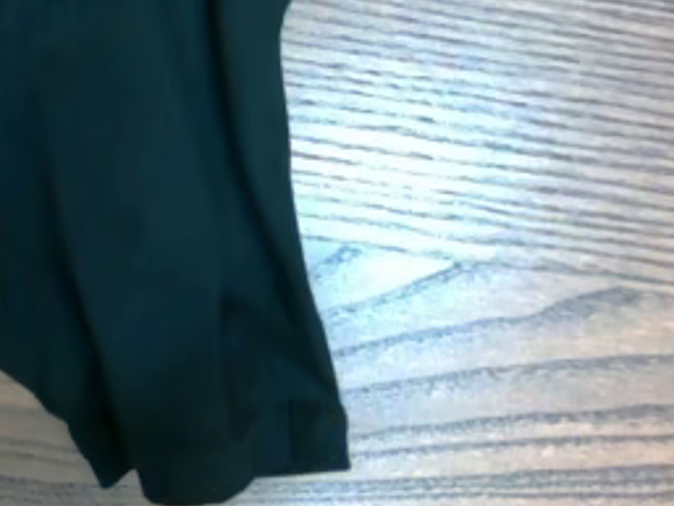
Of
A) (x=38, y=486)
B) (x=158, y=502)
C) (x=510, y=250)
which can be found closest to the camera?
(x=158, y=502)

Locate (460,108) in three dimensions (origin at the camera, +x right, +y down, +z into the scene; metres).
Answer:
(0.034, -0.042, 0.261)

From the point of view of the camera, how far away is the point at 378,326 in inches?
10.17

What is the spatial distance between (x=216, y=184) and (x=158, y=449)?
0.237ft

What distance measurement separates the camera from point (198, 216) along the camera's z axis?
22.4 centimetres

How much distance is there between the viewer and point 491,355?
0.27 meters

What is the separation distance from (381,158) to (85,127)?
8.8 cm

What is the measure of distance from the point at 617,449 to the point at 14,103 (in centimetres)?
20.2

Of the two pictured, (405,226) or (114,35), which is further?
(405,226)

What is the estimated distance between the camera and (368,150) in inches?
10.07

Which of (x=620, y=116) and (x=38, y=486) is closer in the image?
(x=38, y=486)

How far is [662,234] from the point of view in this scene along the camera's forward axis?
0.28 meters

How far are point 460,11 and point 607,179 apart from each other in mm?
66

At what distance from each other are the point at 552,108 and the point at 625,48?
28 mm

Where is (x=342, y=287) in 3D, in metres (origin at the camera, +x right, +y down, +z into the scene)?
(0.000, 0.010, 0.256)

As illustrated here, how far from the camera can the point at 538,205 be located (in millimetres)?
267

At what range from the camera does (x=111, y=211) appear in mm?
214

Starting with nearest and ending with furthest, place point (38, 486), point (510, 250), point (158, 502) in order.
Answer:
point (158, 502)
point (38, 486)
point (510, 250)

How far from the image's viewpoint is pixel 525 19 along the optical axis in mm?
264

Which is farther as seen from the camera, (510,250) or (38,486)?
(510,250)

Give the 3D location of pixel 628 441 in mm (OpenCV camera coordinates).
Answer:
(84, 56, 275)

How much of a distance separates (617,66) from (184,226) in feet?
0.45

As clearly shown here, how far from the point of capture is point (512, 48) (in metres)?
0.26
